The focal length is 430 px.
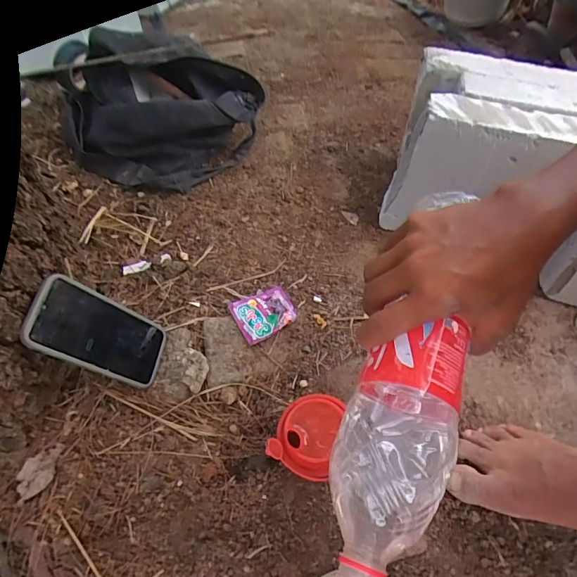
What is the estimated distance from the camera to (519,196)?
0.996ft

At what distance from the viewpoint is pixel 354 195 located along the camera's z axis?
781 mm

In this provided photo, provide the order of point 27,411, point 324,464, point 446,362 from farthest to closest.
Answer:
point 27,411 → point 324,464 → point 446,362

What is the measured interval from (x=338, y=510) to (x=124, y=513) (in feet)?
0.903

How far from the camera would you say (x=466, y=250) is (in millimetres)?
297

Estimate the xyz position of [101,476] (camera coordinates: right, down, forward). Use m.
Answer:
(-0.213, 0.215, 0.490)

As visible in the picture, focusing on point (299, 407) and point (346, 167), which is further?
point (346, 167)

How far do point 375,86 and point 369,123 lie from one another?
0.601 feet

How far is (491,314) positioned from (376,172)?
573 millimetres

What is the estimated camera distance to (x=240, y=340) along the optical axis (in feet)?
1.827

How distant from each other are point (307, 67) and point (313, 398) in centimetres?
96.2

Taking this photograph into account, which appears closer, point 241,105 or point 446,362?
point 446,362

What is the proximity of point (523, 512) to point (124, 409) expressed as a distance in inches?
18.00

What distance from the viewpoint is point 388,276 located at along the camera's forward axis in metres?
0.327

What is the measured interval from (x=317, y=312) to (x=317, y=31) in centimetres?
115.9

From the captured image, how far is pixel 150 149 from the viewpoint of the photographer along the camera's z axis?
764 mm

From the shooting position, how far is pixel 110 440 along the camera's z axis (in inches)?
20.33

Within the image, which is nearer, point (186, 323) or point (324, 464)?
point (324, 464)

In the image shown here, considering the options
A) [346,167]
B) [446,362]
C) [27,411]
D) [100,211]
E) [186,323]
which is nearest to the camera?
[446,362]

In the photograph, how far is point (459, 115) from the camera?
561 mm

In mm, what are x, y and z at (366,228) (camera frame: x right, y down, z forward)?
(131, -101, 718)

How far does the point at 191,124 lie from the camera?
2.320 feet

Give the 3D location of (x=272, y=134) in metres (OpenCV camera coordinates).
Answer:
(-0.033, -0.317, 0.884)
